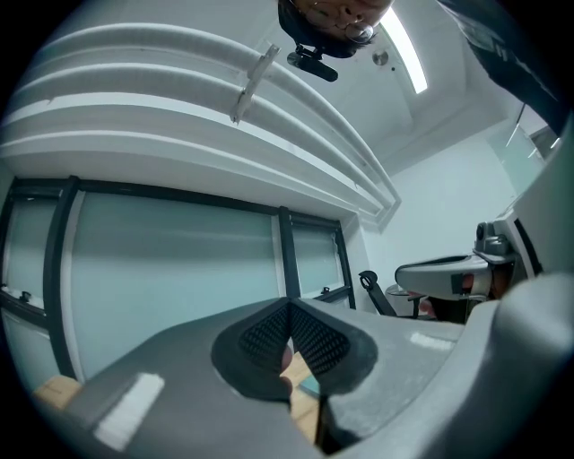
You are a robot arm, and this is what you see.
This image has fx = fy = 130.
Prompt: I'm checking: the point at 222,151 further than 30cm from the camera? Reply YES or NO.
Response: YES.

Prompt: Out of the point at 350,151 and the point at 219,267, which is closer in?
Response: The point at 219,267.

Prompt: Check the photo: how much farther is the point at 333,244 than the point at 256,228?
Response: About 54.5cm.

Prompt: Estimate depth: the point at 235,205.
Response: About 94.5cm.

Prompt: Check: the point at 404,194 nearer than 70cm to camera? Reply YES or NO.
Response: NO.

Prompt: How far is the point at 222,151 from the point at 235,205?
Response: About 38.1cm.

